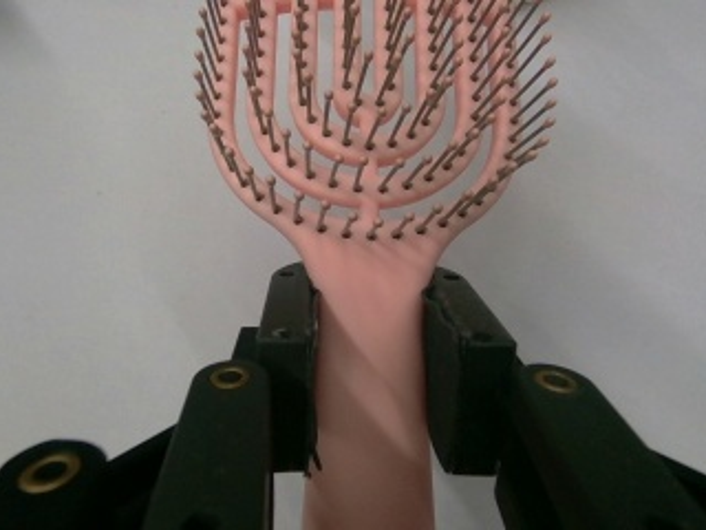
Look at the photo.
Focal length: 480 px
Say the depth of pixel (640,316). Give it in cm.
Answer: 16.6 centimeters
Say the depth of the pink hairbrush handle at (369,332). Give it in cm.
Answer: 8.6 centimeters
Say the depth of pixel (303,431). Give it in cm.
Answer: 7.2 centimeters
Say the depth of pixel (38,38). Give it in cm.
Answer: 23.8 centimeters
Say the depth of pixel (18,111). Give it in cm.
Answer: 21.6 centimeters
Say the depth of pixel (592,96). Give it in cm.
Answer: 20.9 centimeters
